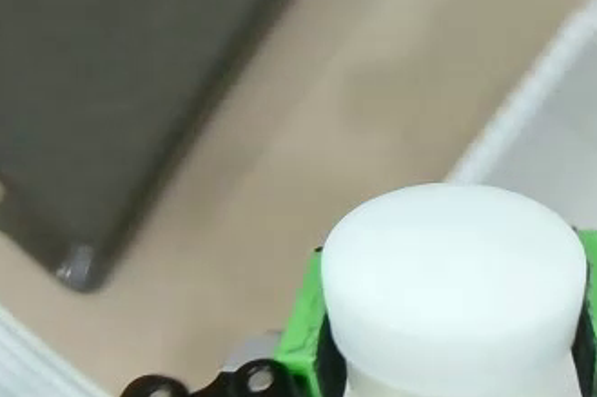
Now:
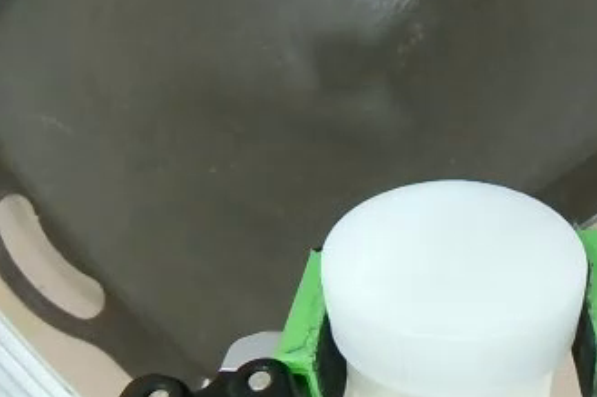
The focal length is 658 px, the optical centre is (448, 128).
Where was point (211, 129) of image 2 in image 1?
[55, 16]
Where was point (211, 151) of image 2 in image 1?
[57, 33]
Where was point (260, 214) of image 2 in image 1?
[98, 73]
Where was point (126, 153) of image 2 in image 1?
[4, 58]
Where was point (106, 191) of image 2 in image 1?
out of view
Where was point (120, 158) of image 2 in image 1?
[2, 64]
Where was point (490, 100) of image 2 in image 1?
out of view
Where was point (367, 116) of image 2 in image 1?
out of view
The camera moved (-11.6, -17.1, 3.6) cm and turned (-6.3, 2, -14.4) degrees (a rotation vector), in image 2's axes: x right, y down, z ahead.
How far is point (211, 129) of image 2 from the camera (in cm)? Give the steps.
Same point in image 1: (55, 16)
Lens distortion: too large to triangulate
Estimated depth ≈ 30.3 cm
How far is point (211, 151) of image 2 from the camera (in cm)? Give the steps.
Same point in image 1: (57, 33)
Lens distortion: too large to triangulate
Estimated depth ≈ 30.6 cm
